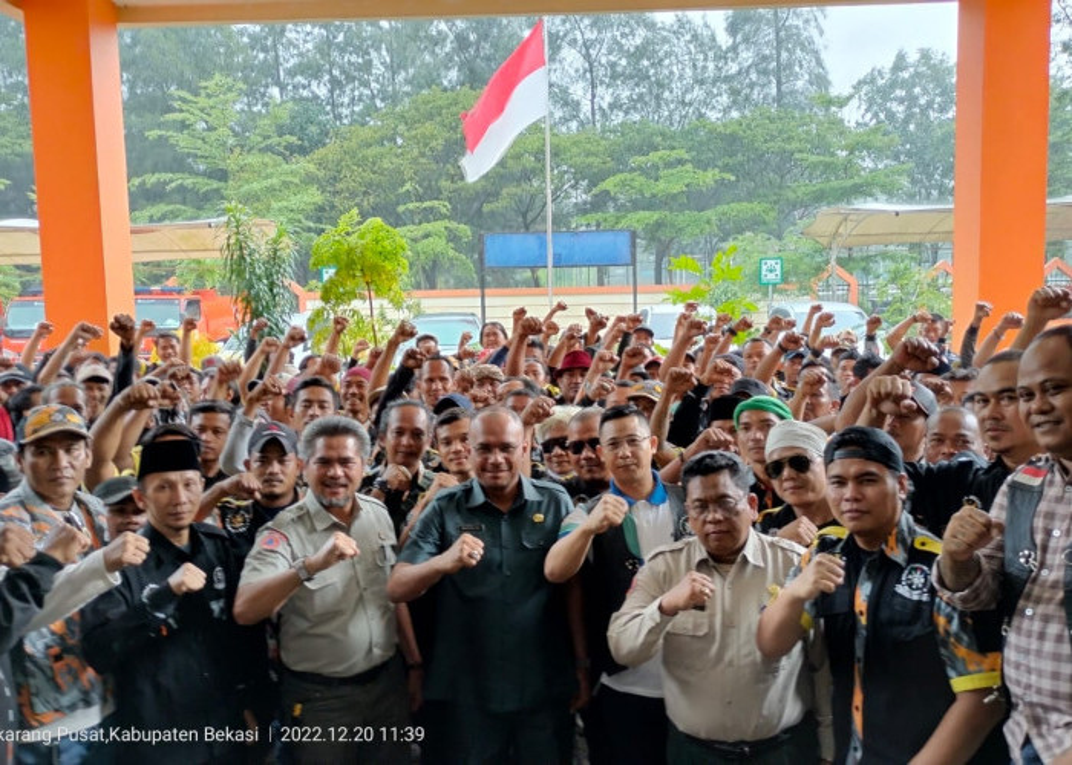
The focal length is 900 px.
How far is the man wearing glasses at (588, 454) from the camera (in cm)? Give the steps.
Edges: (586, 407), (586, 501)
Physical size ≈ 33.6 cm
Apparent size = 501 − 407 = 94 px
Depth = focal length × physical size / apparent size = 900 × 33.6 / 94 = 321.7 cm
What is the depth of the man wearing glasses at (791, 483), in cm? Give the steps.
Edges: (806, 422), (794, 542)
Physical size ≈ 35.2 cm
Apparent size = √((806 − 794)² + (542 − 422)²) = 121 px
Depth = focal length × physical size / apparent size = 900 × 35.2 / 121 = 261.8 cm
